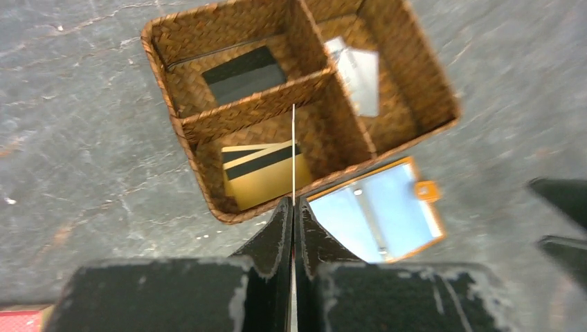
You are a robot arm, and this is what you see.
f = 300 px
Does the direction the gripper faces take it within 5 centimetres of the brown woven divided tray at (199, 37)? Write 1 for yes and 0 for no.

0

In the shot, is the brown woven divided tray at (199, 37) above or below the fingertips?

above

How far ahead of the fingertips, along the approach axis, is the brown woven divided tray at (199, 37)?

21.5 centimetres

